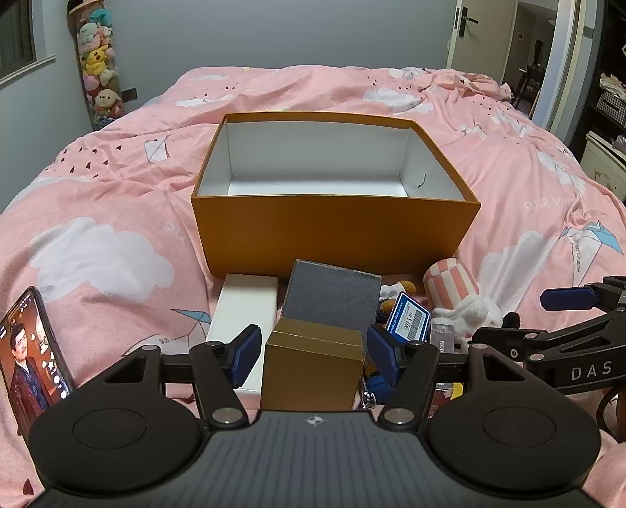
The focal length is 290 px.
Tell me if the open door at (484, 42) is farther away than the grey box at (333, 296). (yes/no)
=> yes
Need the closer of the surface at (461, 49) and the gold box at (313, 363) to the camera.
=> gold box at (313, 363)
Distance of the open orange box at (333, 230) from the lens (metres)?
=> 0.293
